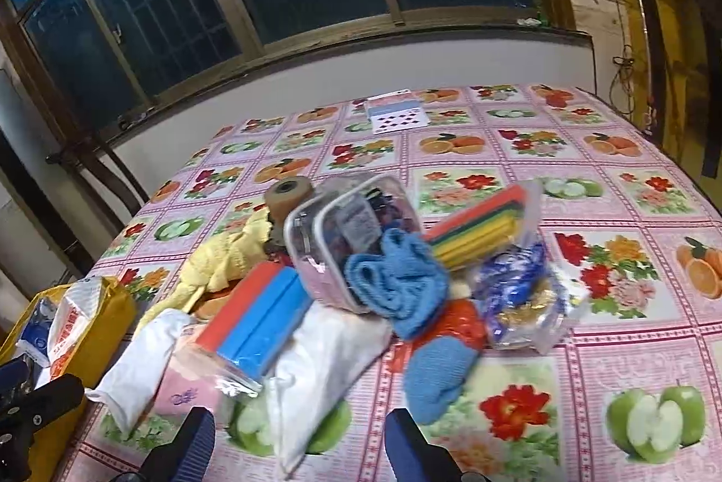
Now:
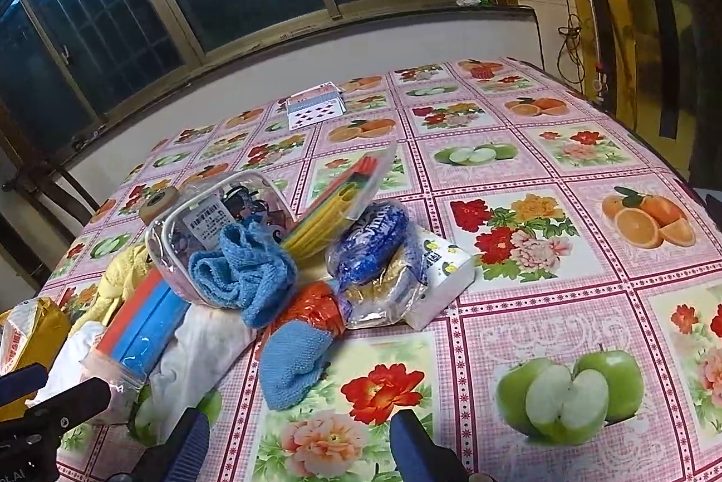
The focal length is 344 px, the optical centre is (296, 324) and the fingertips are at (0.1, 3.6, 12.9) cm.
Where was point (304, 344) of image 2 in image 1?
[457, 360]
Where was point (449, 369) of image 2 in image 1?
[569, 393]
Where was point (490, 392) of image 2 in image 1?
[601, 415]
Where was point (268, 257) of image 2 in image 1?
[429, 270]
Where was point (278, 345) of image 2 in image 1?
[431, 360]
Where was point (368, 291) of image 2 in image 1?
[518, 315]
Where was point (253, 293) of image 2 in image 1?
[415, 305]
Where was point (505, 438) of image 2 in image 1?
[613, 456]
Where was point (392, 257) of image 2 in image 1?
[539, 285]
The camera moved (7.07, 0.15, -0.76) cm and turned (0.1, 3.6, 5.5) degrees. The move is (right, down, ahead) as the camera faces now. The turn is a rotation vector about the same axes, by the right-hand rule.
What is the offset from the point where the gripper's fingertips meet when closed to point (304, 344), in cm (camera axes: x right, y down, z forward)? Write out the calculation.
Same point in image 1: (457, 360)
Lens distortion: too large to triangulate
Estimated depth ~ 17.6 cm
Right of the camera = (x - centre x) * depth / focal length = (304 - 296) * 17.6 / 344 = 0.4 cm
Down from the camera = (y - centre y) * depth / focal length = (344 - 324) * 17.6 / 344 = 1.0 cm
Offset = (right, down, depth) - fingertips = (0.4, 1.0, 17.6) - (0.1, 3.6, 12.9) = (0.3, -2.6, 4.7) cm
Would closing now pinch that exact spot? no
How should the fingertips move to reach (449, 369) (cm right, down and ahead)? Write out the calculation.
Same point in image 1: (569, 393)
Lens distortion: too large to triangulate
Estimated depth ~ 16.4 cm
Right of the camera ~ 7.9 cm
Down from the camera ~ 2.3 cm
Offset = (right, down, depth) - fingertips = (7.9, 2.3, 16.4) - (0.1, 3.6, 12.9) = (7.8, -1.3, 3.5) cm
Would closing now pinch that exact spot? no
